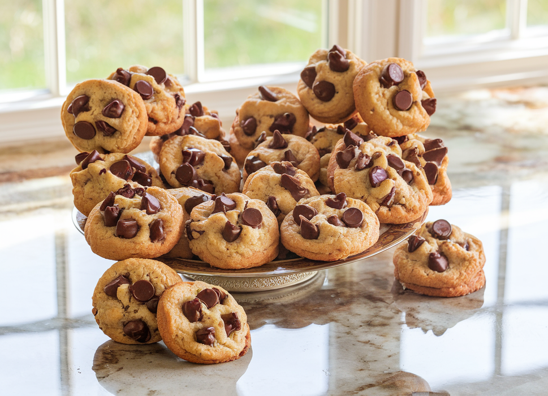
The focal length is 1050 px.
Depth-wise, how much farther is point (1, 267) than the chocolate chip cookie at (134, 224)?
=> Roughly 0.115 meters farther from the camera.
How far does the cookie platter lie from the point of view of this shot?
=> I'd say 0.675 meters.
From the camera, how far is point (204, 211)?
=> 0.694 meters, roughly.
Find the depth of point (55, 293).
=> 0.742 meters from the camera.
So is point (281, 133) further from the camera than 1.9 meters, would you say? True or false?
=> False
